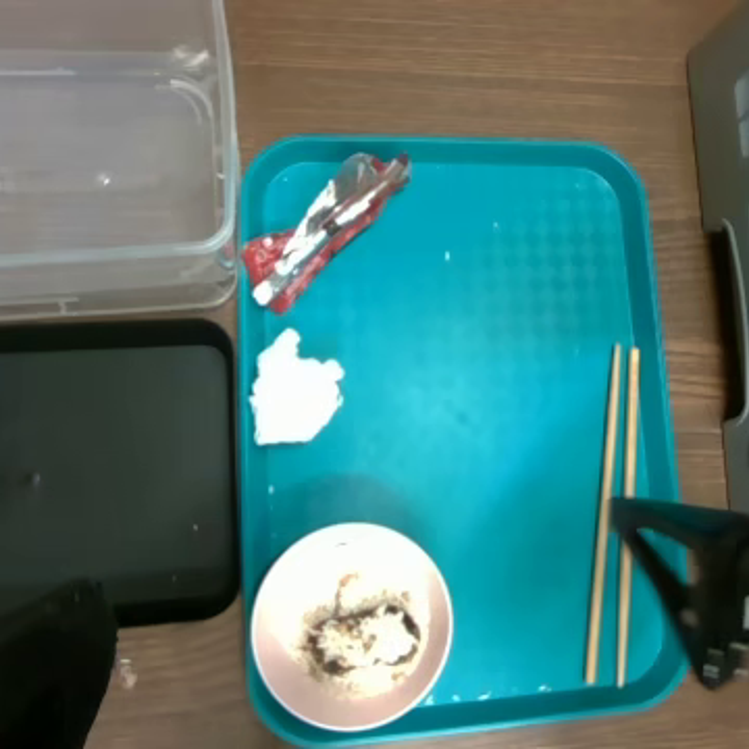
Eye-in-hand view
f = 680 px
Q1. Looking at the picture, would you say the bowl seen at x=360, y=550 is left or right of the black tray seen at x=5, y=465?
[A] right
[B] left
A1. A

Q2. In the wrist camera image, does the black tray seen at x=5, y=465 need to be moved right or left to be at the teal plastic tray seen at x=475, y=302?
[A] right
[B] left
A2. A

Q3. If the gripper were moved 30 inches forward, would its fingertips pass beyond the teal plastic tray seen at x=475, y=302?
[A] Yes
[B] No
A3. A

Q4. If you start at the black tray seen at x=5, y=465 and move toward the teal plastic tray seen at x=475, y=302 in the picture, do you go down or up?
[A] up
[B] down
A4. A

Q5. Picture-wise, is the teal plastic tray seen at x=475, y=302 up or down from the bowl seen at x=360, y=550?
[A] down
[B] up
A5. B

